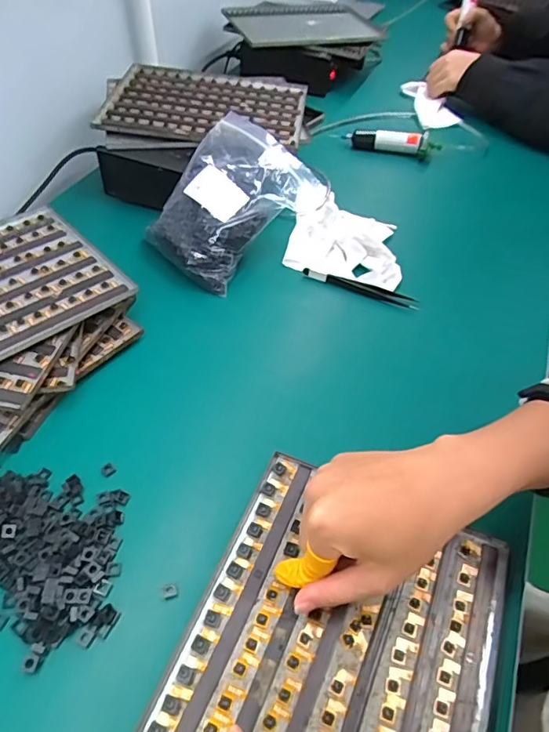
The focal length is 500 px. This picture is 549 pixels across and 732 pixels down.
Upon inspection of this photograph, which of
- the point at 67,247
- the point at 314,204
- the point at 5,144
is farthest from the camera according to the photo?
the point at 5,144

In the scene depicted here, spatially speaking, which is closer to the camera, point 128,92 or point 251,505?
point 251,505

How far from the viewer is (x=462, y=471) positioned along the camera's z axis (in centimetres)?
29.1

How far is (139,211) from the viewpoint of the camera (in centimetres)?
60.7

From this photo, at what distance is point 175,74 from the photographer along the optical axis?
2.297 feet

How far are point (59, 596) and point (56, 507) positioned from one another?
0.065 metres

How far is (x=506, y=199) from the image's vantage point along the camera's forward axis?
0.804 m

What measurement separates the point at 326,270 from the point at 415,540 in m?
0.351

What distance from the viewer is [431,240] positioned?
874 mm

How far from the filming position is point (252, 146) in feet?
1.755

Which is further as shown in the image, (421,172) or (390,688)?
(421,172)

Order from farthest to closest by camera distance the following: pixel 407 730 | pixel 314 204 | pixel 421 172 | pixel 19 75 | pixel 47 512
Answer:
1. pixel 19 75
2. pixel 421 172
3. pixel 314 204
4. pixel 47 512
5. pixel 407 730

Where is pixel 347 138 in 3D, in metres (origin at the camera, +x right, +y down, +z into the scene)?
(0.108, -0.336, 0.735)

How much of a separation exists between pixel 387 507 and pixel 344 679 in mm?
112

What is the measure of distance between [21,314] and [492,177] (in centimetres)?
69.0

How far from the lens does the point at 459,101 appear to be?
82.5 cm

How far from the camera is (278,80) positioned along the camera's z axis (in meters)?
0.706

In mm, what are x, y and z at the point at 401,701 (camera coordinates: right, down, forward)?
(75, 196, 291)

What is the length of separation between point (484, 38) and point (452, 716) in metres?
1.184

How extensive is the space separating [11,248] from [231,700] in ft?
1.463

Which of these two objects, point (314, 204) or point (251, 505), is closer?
point (251, 505)

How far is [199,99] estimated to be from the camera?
667mm

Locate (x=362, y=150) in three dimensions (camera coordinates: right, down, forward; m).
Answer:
(0.131, -0.321, 0.738)
